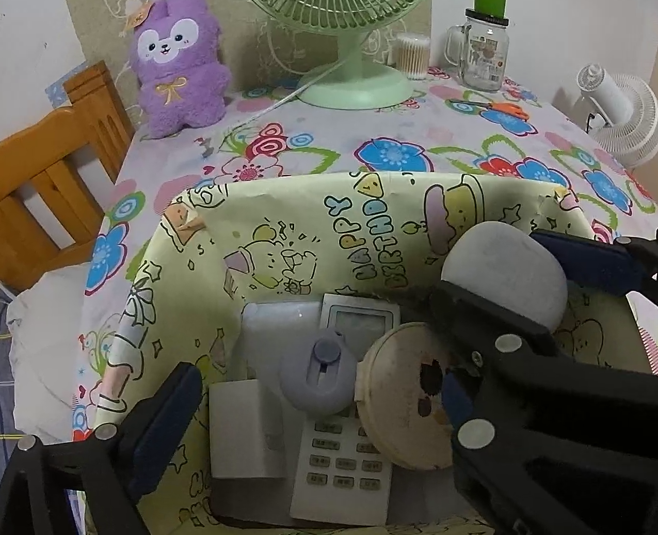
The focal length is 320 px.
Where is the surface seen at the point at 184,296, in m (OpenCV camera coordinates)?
(-0.063, 0.012, 0.128)

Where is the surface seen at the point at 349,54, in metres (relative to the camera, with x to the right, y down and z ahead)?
(0.030, -0.292, 0.363)

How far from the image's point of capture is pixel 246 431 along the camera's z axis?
0.118 m

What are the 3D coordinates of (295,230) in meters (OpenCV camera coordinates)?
(-0.015, -0.017, 0.145)

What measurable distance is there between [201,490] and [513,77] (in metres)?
0.867

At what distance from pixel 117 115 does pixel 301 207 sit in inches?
17.68

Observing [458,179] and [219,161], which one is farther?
[219,161]

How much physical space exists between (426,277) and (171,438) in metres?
0.144

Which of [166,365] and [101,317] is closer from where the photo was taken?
[166,365]

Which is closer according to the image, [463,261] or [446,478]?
[463,261]

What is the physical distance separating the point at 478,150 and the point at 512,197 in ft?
0.726

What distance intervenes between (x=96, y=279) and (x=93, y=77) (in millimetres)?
332

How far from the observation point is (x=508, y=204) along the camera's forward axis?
0.431ft

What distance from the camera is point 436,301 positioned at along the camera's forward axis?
10.8 centimetres

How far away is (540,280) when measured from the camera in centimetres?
9.7

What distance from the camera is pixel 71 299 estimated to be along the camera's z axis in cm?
29.8

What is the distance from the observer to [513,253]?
0.103m

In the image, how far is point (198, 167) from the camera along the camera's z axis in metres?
0.320

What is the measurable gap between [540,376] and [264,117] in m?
0.415

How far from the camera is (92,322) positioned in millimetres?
204

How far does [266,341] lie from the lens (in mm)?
181

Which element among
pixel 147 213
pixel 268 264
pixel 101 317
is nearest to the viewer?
pixel 268 264

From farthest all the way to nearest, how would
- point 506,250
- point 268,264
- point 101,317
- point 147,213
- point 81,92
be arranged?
point 81,92 → point 147,213 → point 101,317 → point 268,264 → point 506,250
